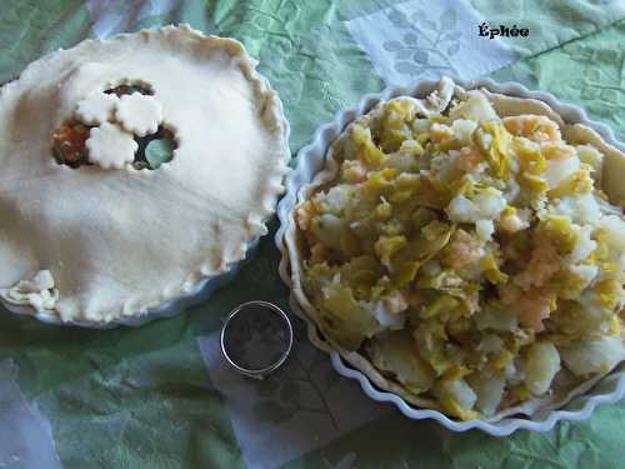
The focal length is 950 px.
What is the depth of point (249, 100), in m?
0.818
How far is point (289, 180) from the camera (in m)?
0.758
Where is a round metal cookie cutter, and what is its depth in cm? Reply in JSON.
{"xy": [256, 338], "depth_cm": 76.4}
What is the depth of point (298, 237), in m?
0.727
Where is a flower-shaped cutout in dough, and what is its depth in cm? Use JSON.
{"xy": [110, 146], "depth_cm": 75.9}
